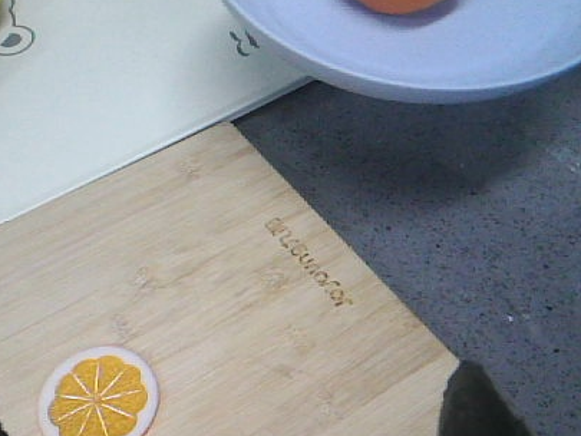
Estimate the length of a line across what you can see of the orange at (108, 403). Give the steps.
Real size: about 5.5 cm
Opposite edges: (40, 403), (157, 403)
Size in pixels = 157 - 40 = 117 px
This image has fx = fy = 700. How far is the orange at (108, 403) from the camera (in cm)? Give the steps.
Distance = focal length * real size / size in pixels = 700 * 5.5 / 117 = 32.9 cm
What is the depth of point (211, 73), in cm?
48.4
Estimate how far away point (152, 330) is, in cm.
35.6
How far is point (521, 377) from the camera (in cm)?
35.2
